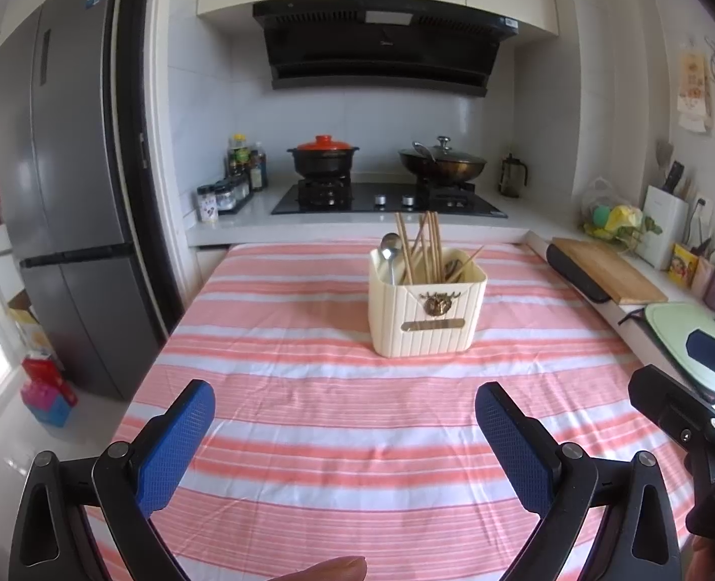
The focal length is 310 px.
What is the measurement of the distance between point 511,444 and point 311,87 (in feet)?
4.55

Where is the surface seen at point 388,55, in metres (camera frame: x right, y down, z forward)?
(0.128, -0.887, 0.932)

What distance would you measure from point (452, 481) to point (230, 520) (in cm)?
23.9

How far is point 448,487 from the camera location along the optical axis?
277 millimetres

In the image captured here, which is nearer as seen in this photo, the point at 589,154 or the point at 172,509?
the point at 172,509

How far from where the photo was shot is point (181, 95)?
2.224 feet

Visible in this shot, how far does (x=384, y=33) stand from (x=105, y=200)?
3.600 ft

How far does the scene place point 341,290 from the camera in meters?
0.63

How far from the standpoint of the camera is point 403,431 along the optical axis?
0.35 meters

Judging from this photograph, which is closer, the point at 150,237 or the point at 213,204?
the point at 150,237

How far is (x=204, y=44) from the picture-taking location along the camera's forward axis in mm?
729

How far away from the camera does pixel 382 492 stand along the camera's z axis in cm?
27.8

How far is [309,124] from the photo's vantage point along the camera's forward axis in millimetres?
1187

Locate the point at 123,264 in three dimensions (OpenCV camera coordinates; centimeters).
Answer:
(-73.2, -8.7, 77.8)

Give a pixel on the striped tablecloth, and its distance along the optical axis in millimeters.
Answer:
(296,415), 367 millimeters

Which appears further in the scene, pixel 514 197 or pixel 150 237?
pixel 514 197

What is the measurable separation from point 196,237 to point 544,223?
1.11m

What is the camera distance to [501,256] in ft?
2.58
